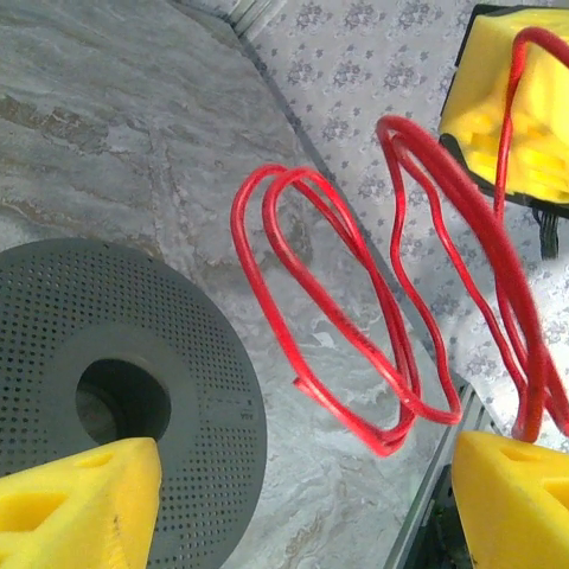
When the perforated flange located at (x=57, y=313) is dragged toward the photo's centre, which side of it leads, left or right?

right

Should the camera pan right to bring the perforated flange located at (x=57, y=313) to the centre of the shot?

no

